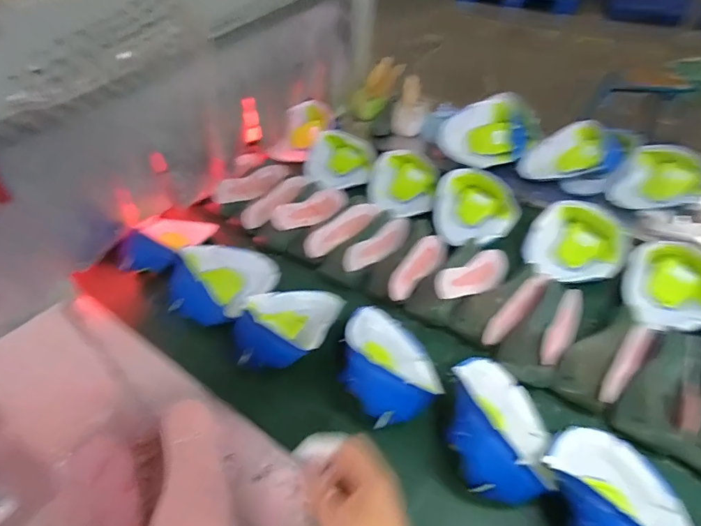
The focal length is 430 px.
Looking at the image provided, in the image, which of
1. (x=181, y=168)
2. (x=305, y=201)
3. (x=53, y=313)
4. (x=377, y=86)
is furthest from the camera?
(x=377, y=86)

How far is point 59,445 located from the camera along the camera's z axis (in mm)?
567

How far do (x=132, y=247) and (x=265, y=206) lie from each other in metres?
0.29

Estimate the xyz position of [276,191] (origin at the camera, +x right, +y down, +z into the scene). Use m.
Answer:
(-0.169, -0.163, 0.976)

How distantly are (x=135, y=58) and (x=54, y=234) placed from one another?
1.065 ft

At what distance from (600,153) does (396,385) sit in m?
0.81

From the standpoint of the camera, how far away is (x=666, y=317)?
2.727 feet

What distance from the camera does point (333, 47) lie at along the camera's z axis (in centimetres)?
114.4

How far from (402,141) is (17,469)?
3.688ft

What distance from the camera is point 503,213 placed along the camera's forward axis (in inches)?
39.95

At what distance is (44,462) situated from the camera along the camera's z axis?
0.55m

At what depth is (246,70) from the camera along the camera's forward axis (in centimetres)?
94.2

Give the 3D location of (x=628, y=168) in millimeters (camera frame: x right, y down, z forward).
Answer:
(620, -211, 1005)

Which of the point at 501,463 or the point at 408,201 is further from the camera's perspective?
the point at 408,201

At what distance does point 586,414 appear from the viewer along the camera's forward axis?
69.1 cm

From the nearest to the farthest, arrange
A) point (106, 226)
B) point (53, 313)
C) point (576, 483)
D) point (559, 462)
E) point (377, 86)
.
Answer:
point (576, 483)
point (559, 462)
point (53, 313)
point (106, 226)
point (377, 86)

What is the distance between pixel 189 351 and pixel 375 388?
13.81 inches

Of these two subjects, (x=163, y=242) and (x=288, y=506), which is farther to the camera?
(x=163, y=242)

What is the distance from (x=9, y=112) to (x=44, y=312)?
0.32 meters

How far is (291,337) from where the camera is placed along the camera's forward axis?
0.70 metres

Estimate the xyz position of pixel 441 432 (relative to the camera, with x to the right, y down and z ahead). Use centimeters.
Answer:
(13.2, 24.9, 64.6)

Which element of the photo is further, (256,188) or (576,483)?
(256,188)

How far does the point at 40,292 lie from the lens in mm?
716
